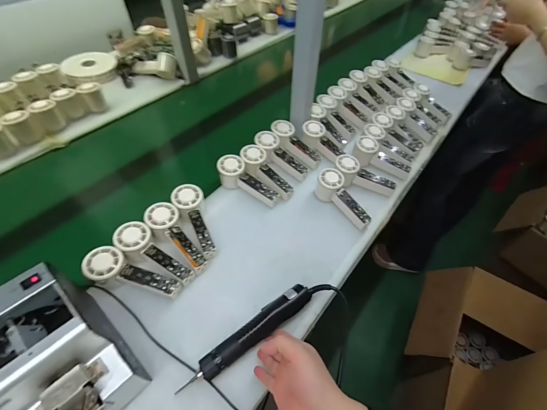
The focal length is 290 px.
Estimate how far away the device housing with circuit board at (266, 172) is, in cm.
64.1
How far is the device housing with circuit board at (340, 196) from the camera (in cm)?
60.6
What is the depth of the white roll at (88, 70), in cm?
87.4
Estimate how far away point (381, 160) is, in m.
0.676
